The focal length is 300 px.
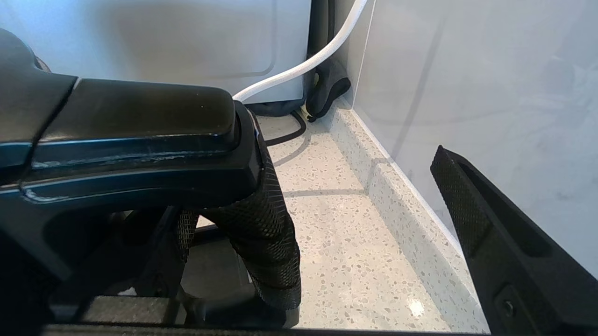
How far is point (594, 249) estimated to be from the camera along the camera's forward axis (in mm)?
138

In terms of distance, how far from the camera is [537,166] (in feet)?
0.52

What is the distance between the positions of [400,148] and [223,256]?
0.18 m

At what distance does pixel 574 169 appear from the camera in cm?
14.1

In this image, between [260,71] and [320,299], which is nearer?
[320,299]

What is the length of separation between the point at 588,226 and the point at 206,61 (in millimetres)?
338

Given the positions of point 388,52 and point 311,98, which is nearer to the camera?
point 388,52

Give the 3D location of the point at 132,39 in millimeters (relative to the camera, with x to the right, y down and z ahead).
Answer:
(-164, -129, 289)

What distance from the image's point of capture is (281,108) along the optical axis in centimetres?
38.9

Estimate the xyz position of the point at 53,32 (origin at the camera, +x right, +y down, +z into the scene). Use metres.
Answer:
(-0.221, -0.124, 0.264)

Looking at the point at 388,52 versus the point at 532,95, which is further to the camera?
the point at 388,52

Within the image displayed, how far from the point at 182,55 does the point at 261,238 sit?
28.7 cm

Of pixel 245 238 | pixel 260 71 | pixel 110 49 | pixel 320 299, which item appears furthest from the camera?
pixel 260 71

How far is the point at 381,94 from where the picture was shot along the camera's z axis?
29.1 cm

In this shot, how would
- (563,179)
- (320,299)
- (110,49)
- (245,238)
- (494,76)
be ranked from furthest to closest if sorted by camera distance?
1. (110,49)
2. (320,299)
3. (494,76)
4. (563,179)
5. (245,238)

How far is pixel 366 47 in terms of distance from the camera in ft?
1.00

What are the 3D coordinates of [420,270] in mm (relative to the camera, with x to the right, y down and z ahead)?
(98, 82, 242)

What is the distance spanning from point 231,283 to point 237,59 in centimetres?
24.2

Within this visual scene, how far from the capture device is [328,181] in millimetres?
326

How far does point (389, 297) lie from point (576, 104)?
0.573ft

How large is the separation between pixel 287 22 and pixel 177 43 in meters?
0.12

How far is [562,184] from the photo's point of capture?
0.15m

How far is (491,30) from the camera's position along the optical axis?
0.563 ft
